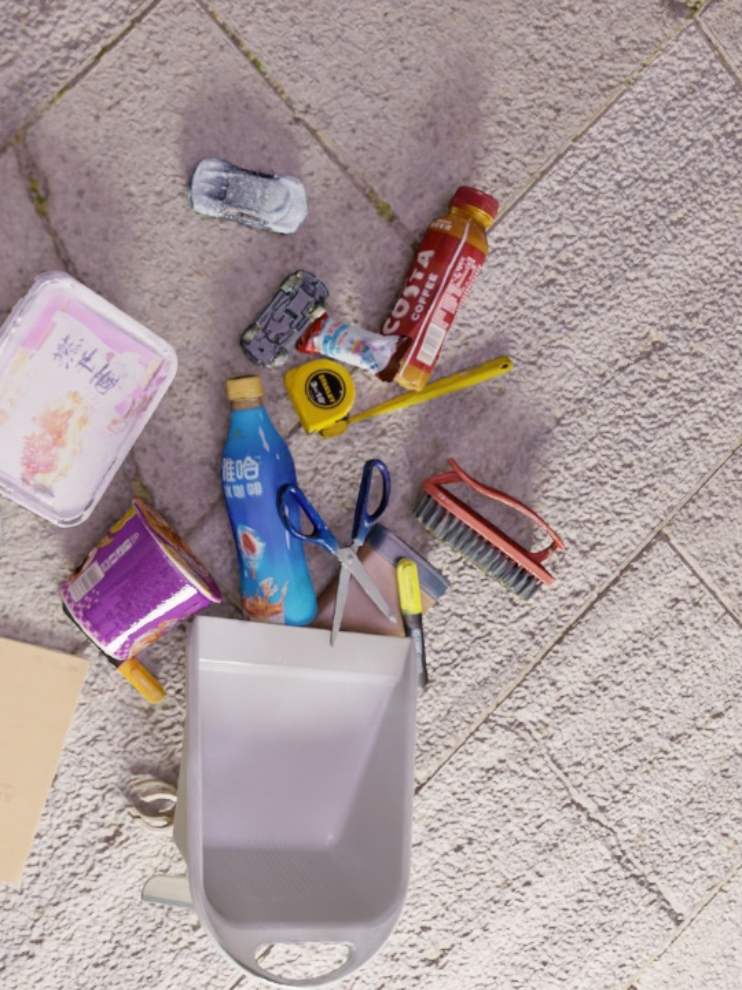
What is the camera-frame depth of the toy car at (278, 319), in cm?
107.0
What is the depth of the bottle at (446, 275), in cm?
108.7
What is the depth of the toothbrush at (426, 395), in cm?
112.0
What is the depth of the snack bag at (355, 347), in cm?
106.7
